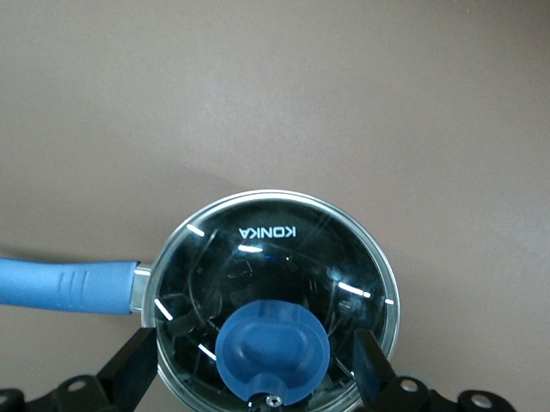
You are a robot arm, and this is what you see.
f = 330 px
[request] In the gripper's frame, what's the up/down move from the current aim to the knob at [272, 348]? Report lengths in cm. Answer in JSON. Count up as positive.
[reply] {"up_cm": -1.0}
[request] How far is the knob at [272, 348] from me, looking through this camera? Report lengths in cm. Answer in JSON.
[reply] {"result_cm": 17.2}
